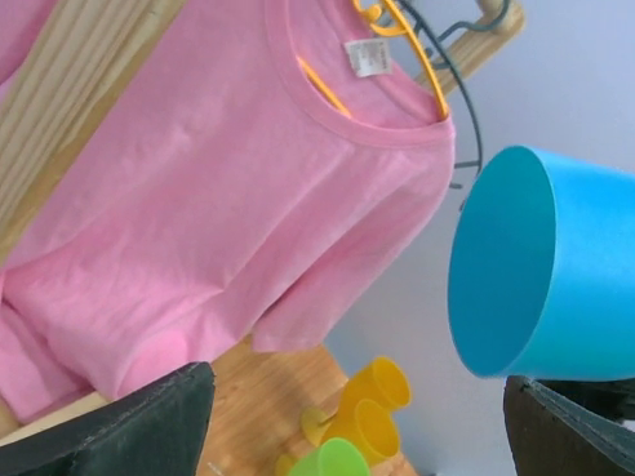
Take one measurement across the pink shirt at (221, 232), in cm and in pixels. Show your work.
Physical size ≈ 42.9 cm
Opposite edges: (107, 395), (366, 28)
Apparent size = √((366 - 107)² + (395 - 28)²) = 449 px
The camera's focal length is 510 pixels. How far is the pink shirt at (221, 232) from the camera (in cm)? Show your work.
Distance from the camera = focal length × physical size / apparent size = 510 × 42.9 / 449 = 48.7 cm
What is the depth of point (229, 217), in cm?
51.6
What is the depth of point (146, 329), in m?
0.525
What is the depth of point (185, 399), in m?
0.128
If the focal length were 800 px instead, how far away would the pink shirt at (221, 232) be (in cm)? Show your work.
Distance from the camera = focal length × physical size / apparent size = 800 × 42.9 / 449 = 76.4 cm
